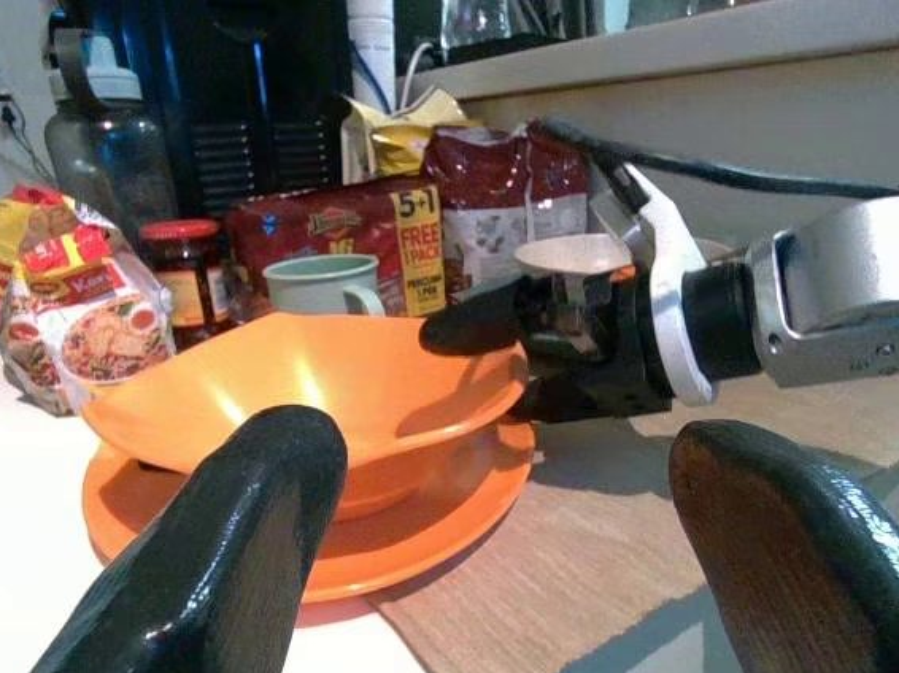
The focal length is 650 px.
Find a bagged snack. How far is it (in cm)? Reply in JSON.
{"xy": [386, 218], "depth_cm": 55.6}
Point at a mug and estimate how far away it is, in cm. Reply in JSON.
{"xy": [326, 284], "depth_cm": 43.6}
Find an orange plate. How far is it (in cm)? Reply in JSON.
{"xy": [369, 554], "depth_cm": 24.9}
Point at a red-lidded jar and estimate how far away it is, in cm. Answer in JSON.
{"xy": [181, 249], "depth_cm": 52.5}
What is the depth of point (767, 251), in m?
0.24
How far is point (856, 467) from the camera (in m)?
0.31
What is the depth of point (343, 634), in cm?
22.2
